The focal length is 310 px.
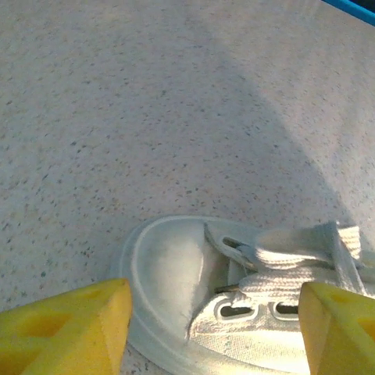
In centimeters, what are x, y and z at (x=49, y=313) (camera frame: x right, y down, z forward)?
(-3.2, 3.0, 7.4)

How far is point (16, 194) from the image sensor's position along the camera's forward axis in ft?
0.762

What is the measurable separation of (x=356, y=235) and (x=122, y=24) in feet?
1.146

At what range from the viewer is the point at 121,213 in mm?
239

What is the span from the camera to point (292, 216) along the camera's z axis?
266mm

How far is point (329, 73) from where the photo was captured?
0.402m

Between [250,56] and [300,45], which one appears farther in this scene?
[300,45]

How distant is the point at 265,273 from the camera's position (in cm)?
16.3

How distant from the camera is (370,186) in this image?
0.304m

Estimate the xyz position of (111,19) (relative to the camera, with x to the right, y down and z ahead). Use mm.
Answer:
(-90, -200, 368)

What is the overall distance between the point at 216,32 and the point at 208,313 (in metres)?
0.361

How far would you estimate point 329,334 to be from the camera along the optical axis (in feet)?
0.224

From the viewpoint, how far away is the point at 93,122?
0.281 meters

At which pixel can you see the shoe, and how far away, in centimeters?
[168, 269], 16.9 centimeters

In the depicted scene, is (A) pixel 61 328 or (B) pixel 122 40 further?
(B) pixel 122 40

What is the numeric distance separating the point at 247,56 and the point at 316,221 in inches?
9.20

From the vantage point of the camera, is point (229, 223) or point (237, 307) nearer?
point (237, 307)

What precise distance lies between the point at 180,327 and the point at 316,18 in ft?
1.718
